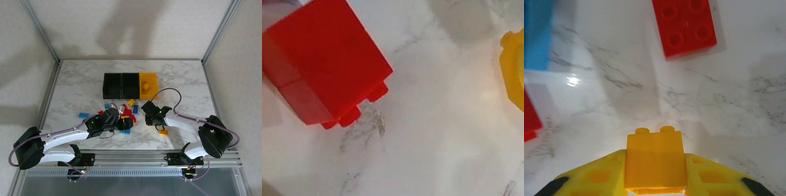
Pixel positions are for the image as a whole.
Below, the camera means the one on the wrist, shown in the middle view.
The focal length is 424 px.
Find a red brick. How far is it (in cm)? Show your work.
Location: (322, 56)
Opposite edges: (288, 15), (357, 116)
Span in the image = √((357 − 288)² + (116 − 15)²) = 122 px
True span ≈ 4.3 cm
Distance from the camera = focal length × true span / span in the image = 424 × 4.3 / 122 = 14.9 cm
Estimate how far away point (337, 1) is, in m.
0.15
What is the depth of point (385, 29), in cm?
20.0
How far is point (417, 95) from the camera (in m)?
0.21
